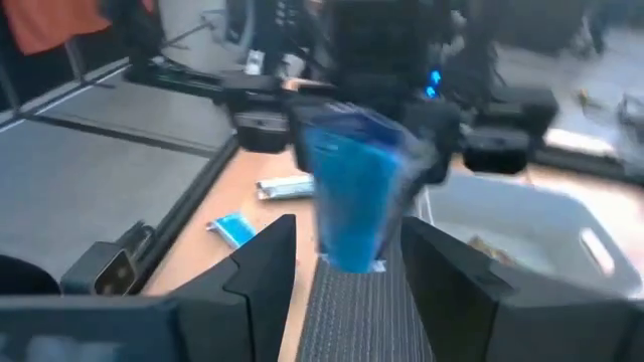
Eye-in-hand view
Prompt: left/right + up/down from the gripper axis to the blue granola bar at (352, 191)
Response: 0.001 m to the left; 0.015 m up.

